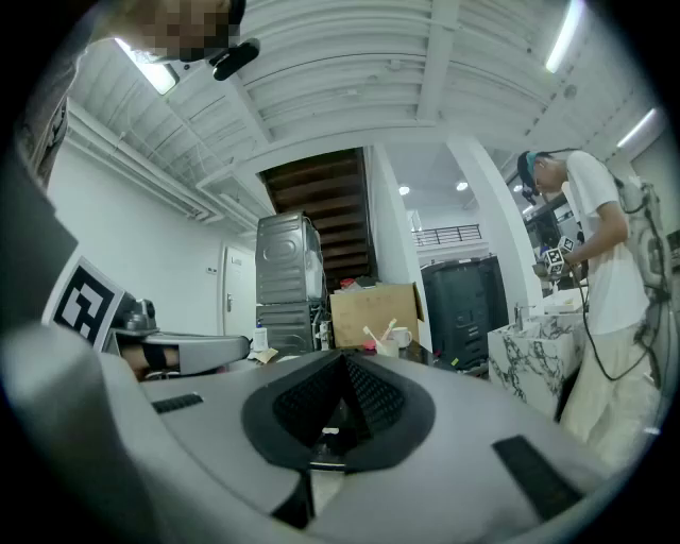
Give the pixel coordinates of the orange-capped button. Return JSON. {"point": null}
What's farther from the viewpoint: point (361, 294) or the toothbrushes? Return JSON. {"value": "point (361, 294)"}
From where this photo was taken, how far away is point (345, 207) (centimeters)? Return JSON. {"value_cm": 206.7}
